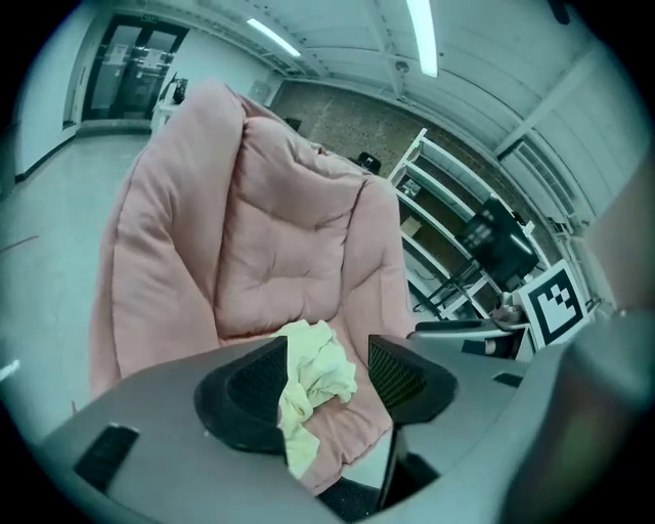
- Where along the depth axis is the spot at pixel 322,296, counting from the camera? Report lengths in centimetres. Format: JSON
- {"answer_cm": 44.2}
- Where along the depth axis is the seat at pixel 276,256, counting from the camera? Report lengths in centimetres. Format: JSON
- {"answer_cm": 35.9}
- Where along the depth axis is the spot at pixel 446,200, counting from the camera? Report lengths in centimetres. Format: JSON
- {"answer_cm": 200.0}
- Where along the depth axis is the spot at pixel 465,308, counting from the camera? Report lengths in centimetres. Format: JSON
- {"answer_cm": 198.4}
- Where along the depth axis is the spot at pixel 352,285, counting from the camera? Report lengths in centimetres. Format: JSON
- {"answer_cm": 47.8}
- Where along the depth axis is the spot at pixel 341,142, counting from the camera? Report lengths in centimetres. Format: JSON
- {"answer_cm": 279.6}
